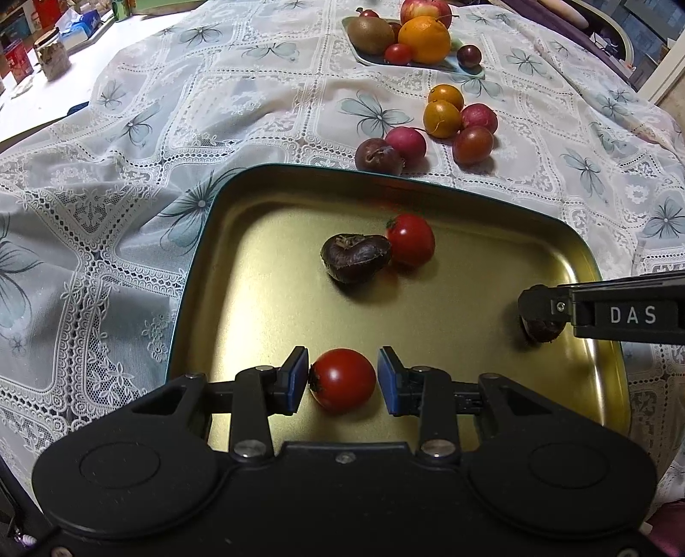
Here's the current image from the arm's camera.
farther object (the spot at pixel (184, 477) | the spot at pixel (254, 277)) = the spot at pixel (254, 277)
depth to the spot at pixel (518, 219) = 9 inches
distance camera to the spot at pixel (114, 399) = 5 inches
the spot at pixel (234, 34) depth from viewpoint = 14 inches
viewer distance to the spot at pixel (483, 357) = 8 inches
